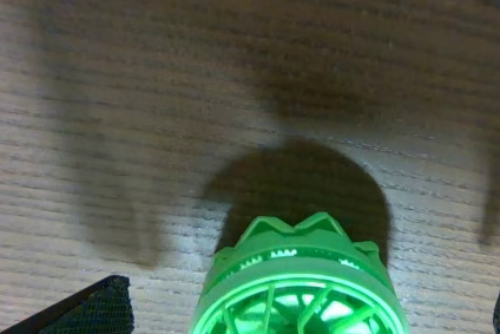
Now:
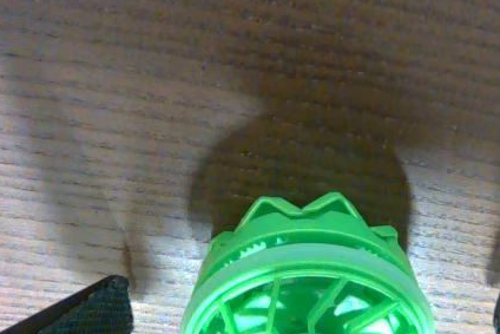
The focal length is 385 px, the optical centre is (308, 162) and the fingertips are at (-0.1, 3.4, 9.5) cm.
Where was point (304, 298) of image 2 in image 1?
[295, 304]
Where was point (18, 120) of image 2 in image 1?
[49, 123]
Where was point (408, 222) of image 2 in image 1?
[387, 238]
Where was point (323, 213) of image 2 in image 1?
[312, 230]
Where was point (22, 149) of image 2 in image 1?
[53, 151]
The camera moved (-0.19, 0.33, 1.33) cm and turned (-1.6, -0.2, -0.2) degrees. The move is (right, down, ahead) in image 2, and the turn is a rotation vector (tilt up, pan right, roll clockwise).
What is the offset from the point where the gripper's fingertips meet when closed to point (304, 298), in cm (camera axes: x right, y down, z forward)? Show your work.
In image 1: (295, 304)
Lens distortion: small
Without the rotation = (295, 304) rotated by (1.6, 0.2, 0.2) degrees = (296, 292)
Disparity in x = 296 - 304 = -8 px, too small to triangulate
Estimated depth ≈ 6.9 cm
Right of the camera = (x - centre x) × depth / focal length = (304 - 308) × 6.9 / 385 = -0.1 cm
Down from the camera = (y - centre y) × depth / focal length = (298 - 162) × 6.9 / 385 = 2.4 cm
Offset = (right, down, depth) - fingertips = (-0.1, 2.4, 6.9) - (-0.1, 3.4, 9.5) = (0.0, -1.0, -2.6) cm
Between the fingers? no
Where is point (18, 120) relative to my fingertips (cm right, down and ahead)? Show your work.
In image 1: (49, 123)
Lens distortion: small
Without the rotation = (49, 123) rotated by (1.6, 0.2, 0.2) degrees = (50, 111)
Disparity in x = 50 - 18 = 32 px
Pixels from centre = 50 - 308 = -258 px
Depth = (focal length × move right - pixels from centre × move ahead) / disparity = (385 × (-0.19) - (-258) × 1.33) / 32 = (-73.15 - (-343.14)) / 32 = 269.99 / 32 = 8.4 cm
Right of the camera = (x - centre x) × depth / focal length = (18 - 308) × 8.4 / 385 = -6.3 cm
Down from the camera = (y - centre y) × depth / focal length = (120 - 162) × 8.4 / 385 = -0.9 cm
Offset = (right, down, depth) - fingertips = (-6.3, -0.9, 8.4) - (-0.1, 3.4, 9.5) = (-6.2, -4.3, -1.1) cm
Between the fingers? no
